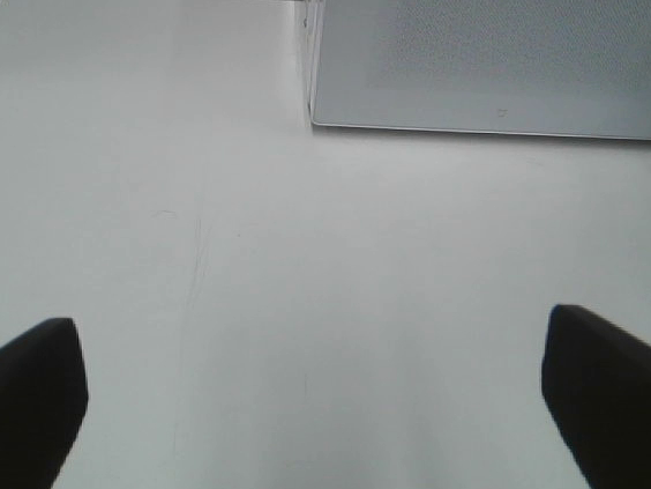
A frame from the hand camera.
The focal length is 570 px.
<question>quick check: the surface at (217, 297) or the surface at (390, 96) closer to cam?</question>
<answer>surface at (217, 297)</answer>
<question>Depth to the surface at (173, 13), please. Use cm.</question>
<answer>65.1</answer>
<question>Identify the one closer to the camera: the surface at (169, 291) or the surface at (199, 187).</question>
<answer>surface at (169, 291)</answer>
